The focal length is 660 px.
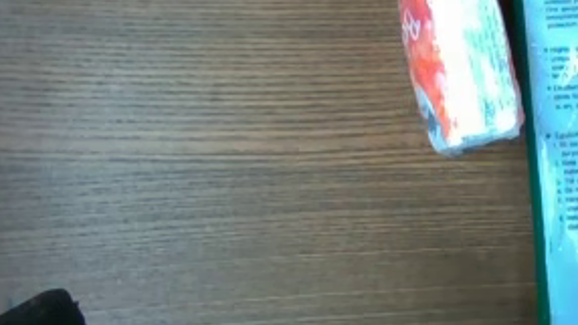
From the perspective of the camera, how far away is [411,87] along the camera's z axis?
25.7cm

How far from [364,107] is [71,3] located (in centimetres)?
12.0

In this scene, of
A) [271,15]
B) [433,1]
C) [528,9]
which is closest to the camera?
[433,1]

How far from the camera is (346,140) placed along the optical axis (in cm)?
26.0

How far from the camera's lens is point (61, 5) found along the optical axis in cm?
27.0

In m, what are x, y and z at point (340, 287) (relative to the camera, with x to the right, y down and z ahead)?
(0.021, 0.048, 0.261)

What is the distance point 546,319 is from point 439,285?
4.3 centimetres

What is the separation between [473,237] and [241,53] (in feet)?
0.382

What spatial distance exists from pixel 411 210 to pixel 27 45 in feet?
0.524

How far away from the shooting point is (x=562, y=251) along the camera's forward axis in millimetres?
237

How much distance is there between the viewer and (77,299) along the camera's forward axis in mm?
271

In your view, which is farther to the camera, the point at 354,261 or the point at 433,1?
the point at 354,261

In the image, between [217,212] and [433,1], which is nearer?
[433,1]

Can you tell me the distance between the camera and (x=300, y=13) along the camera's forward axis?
0.856 feet

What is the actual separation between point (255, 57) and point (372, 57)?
4.6 cm

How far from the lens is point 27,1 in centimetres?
27.1

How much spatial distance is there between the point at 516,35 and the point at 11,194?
0.203 metres

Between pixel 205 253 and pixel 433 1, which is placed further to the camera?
pixel 205 253

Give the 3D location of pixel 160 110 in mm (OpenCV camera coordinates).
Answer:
(-48, -21, 267)

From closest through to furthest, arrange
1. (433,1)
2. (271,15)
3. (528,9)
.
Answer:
(433,1)
(528,9)
(271,15)

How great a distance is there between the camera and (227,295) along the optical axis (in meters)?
0.265

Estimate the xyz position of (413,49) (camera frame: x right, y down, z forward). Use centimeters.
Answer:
(4.3, -3.9, 22.4)

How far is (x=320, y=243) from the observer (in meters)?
0.261
